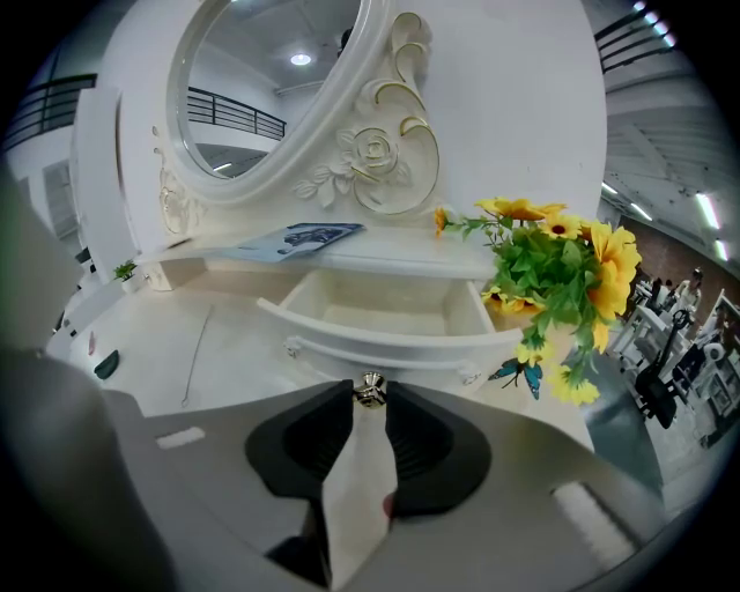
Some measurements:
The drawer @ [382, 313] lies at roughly 196 mm from the camera.
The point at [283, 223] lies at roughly 262 mm from the camera.
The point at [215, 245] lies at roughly 184 mm from the camera.
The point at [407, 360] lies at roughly 104 mm from the camera.
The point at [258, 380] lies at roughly 143 mm from the camera.
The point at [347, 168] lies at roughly 203 mm from the camera.
